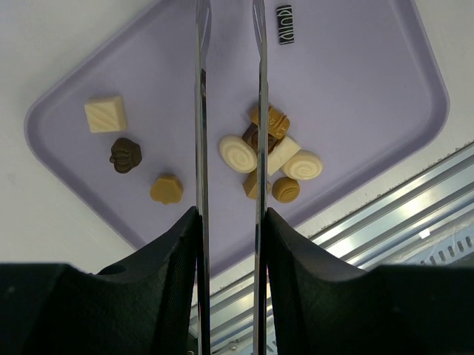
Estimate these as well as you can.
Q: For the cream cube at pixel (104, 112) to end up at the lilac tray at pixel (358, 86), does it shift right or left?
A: Right
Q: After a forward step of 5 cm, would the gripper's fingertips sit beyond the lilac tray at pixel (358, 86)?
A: No
